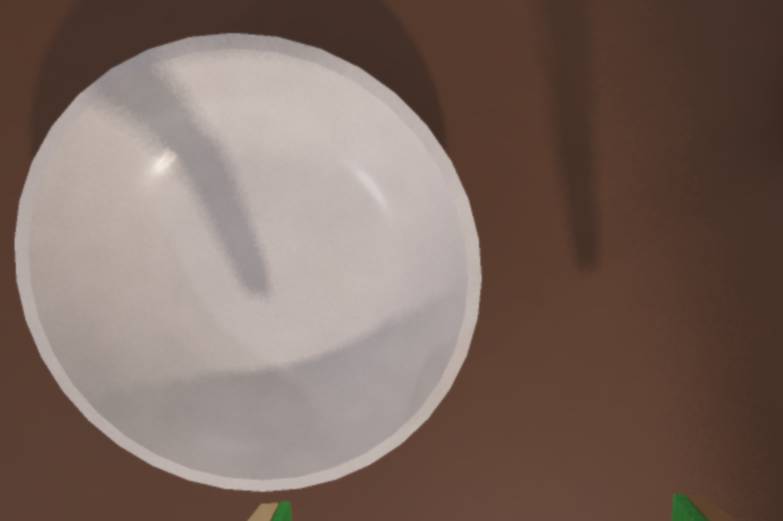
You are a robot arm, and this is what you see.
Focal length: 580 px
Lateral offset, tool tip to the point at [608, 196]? Should be 3.6 cm to the right.
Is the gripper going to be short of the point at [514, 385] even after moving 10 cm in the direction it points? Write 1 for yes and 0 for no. 0
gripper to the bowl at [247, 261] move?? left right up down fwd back 5.8 cm to the left, 4.7 cm up and 3.9 cm forward, gripper frame.
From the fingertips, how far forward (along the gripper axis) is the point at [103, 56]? That'd be 4.2 cm.
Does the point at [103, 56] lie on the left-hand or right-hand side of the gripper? left
